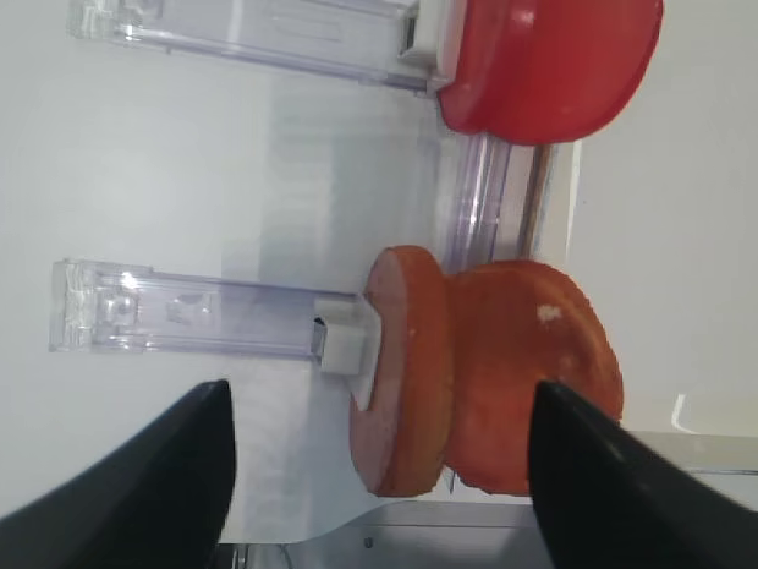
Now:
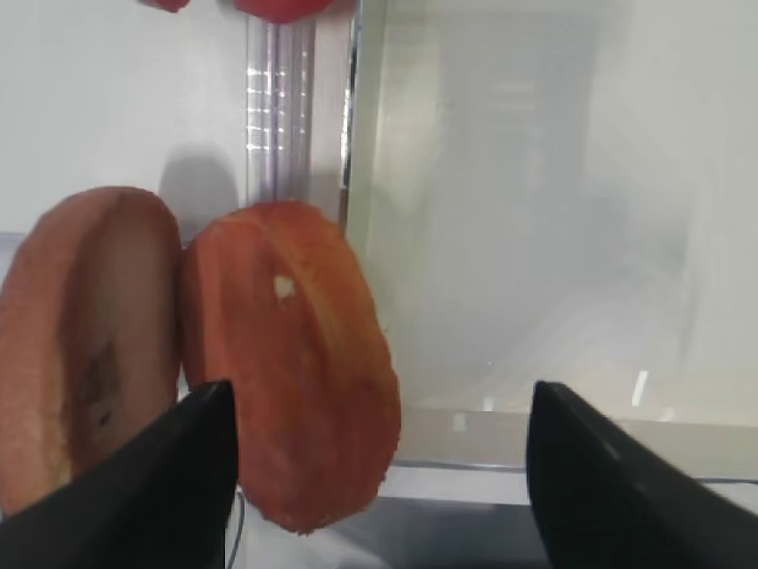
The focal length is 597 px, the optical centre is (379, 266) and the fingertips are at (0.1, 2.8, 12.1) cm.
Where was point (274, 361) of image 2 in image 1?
[532, 366]
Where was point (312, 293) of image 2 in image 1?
[577, 315]
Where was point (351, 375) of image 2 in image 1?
[608, 371]
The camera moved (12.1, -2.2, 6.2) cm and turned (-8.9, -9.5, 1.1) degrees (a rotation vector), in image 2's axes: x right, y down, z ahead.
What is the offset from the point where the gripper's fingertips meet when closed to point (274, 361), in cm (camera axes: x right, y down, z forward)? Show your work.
In image 1: (532, 366)
Lens distortion: small
Without the rotation = (532, 366) rotated by (8.9, 9.5, -1.1) degrees = (642, 271)
Shift in x = 642 - 274 = 368 px
Pixels from centre = 642 - 379 = 263 px
Depth = (focal length · move right - pixels from centre · move ahead) / shift = (597 · 12.1 - 263 · 6.2) / 368 = (7223.7 - 1630.6) / 368 = 5593.1 / 368 = 15.2 cm
Right of the camera = (x - centre x) · depth / focal length = (274 - 379) · 15.2 / 597 = -2.7 cm
Down from the camera = (y - centre y) · depth / focal length = (361 - 266) · 15.2 / 597 = 2.4 cm
From the fingertips = (right, down, depth) - fingertips = (-2.7, 2.4, 15.2) - (0.1, 2.8, 12.1) = (-2.8, -0.4, 3.1) cm
Between the fingers? no
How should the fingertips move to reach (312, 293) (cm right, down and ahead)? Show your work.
In image 1: (577, 315)
Lens distortion: small
Without the rotation = (577, 315) rotated by (8.9, 9.5, -1.1) degrees = (695, 217)
Shift in x = 695 - 312 = 383 px
Pixels from centre = 695 - 379 = 316 px
Depth = (focal length · move right - pixels from centre · move ahead) / shift = (597 · 12.1 - 316 · 6.2) / 383 = (7223.7 - 1959.2) / 383 = 5264.5 / 383 = 13.7 cm
Right of the camera = (x - centre x) · depth / focal length = (312 - 379) · 13.7 / 597 = -1.5 cm
Down from the camera = (y - centre y) · depth / focal length = (293 - 266) · 13.7 / 597 = 0.6 cm
From the fingertips = (right, down, depth) - fingertips = (-1.5, 0.6, 13.7) - (0.1, 2.8, 12.1) = (-1.6, -2.2, 1.6) cm
Between the fingers? no
